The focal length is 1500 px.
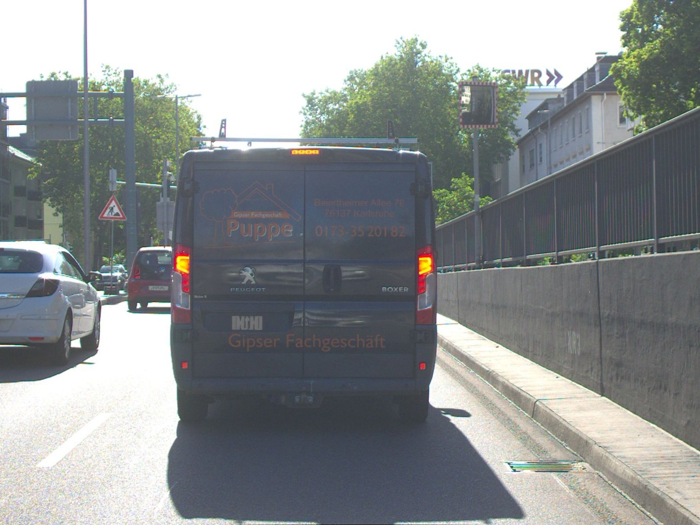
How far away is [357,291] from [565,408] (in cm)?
211

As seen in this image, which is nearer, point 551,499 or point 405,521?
point 405,521

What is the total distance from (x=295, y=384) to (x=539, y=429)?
2090 mm

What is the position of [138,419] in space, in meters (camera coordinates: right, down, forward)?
(-1.75, 1.29, 12.38)

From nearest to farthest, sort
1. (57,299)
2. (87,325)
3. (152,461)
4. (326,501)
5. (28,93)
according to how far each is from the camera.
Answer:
(326,501) → (152,461) → (57,299) → (87,325) → (28,93)

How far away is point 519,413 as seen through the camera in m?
12.9

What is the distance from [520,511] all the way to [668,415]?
241 centimetres

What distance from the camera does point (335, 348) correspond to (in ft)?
36.2

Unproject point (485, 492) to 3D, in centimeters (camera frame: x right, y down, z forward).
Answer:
(81, 137, 898)

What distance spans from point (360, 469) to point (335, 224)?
201cm

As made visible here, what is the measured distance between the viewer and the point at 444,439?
37.1 ft

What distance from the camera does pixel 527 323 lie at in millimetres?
17601

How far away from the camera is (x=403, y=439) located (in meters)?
11.2

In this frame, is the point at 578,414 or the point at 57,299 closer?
the point at 578,414

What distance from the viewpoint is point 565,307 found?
14.8m

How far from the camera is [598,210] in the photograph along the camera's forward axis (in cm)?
1478

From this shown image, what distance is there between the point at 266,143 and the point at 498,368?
17.9 ft

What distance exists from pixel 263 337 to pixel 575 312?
4182 mm

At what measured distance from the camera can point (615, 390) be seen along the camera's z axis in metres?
12.3

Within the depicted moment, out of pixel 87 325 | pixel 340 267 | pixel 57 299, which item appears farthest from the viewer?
pixel 87 325

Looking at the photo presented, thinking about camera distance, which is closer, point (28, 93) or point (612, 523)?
point (612, 523)

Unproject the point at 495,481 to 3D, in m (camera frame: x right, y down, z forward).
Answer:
(0.90, 1.36, 9.33)

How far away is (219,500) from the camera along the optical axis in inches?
342
